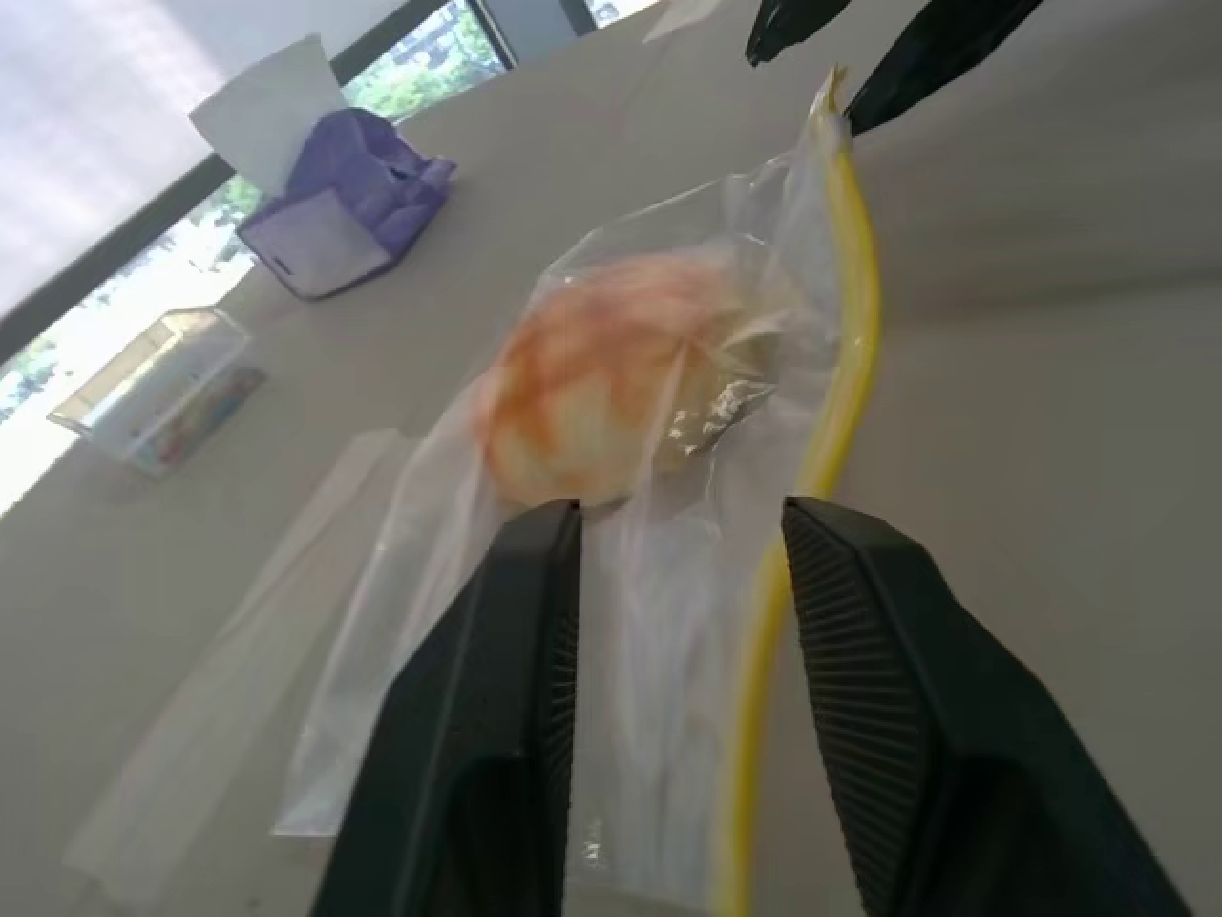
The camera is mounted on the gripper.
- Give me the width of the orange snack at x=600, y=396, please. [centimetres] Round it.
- around 9 centimetres
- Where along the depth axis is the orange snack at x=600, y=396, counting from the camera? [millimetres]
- around 208 millimetres
